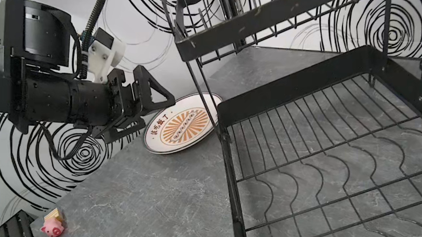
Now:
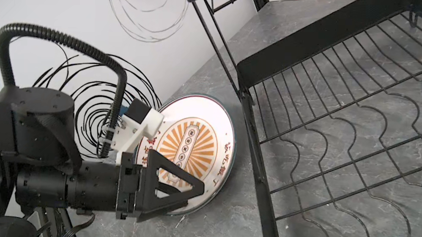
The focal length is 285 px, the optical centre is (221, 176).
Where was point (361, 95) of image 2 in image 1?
[327, 145]
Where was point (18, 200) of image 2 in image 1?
moved
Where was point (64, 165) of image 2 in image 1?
moved
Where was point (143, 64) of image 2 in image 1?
hidden
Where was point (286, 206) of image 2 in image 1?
out of view
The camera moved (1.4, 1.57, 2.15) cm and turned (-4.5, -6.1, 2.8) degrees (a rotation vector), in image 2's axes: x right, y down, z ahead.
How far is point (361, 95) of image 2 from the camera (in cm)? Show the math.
Match in image 1: (327, 145)
Lens distortion: small, but non-square pixels can throw off triangulation
Depth ≈ 39.6 cm
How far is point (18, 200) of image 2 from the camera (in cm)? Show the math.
Match in image 1: it moved, so can't triangulate
Depth ≈ 31.6 cm
